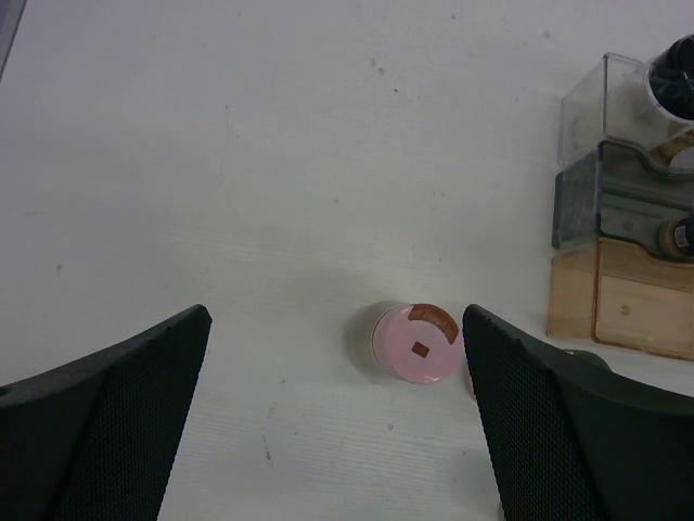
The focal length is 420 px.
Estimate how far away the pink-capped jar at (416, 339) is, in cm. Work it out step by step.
Actual span ≈ 4.5 cm
Edge pixels: (416, 304), (416, 383)
Apparent span = 383 - 304 = 79 px
Distance = focal length × actual span / apparent span = 420 × 4.5 / 79 = 23.9 cm
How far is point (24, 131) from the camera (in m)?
0.33
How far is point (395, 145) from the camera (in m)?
0.38
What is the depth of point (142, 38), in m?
0.36
